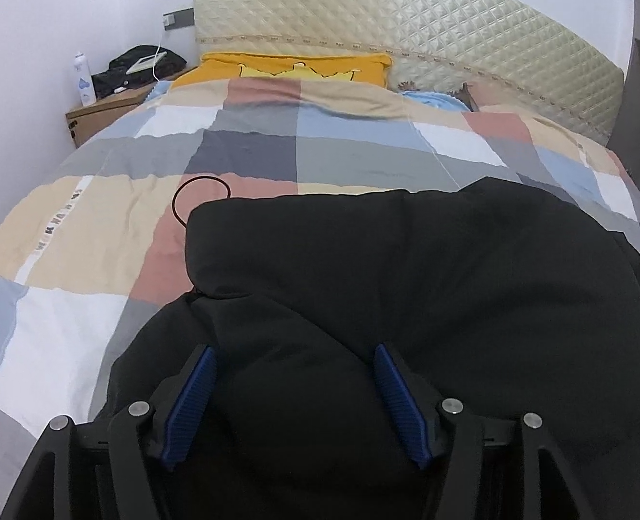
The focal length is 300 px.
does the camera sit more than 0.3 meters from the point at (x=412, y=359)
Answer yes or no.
No

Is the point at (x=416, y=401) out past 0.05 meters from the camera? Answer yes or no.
Yes

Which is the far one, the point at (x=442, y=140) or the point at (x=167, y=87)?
point at (x=167, y=87)

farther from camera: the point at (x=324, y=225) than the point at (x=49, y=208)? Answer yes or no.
No

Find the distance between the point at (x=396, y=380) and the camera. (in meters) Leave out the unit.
0.092

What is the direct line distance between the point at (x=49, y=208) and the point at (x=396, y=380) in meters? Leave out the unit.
0.544

